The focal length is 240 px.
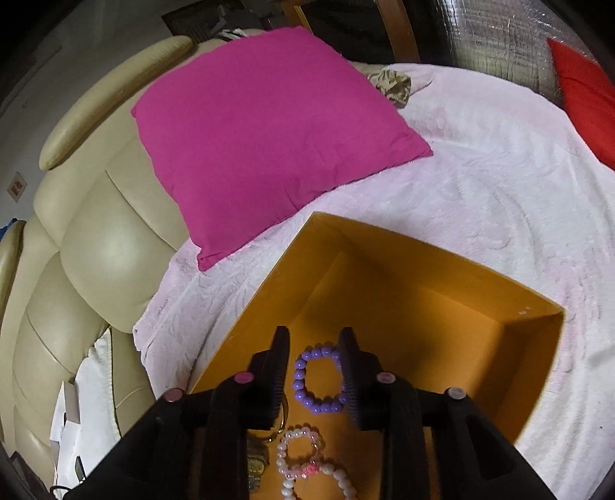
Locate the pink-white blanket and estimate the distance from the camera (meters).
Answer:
[499, 173], 0.225 meters

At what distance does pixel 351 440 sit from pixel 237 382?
4.78 inches

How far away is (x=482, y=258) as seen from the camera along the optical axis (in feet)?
0.581

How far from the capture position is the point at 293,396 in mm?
177

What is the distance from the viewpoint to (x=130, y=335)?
1.345ft

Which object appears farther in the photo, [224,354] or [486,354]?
[224,354]

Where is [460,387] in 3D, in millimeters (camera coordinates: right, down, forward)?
(106, 82, 127)

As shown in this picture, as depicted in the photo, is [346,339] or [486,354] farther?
[486,354]

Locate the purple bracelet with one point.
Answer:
(316, 378)

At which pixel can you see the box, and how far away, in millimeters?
(423,269), 157 millimeters

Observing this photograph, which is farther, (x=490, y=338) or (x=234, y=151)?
(x=234, y=151)

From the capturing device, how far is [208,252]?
302 millimetres

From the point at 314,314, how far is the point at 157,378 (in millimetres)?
284

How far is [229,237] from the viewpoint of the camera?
0.965ft

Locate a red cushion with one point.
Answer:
(588,96)

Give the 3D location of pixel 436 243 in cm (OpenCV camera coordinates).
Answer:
(12.2, -2.6, 20.5)

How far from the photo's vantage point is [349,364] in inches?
3.33

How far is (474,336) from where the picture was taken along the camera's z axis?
0.140m

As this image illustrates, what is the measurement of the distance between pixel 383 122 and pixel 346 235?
0.207 metres

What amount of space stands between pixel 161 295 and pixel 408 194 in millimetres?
399

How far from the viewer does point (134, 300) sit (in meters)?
0.340
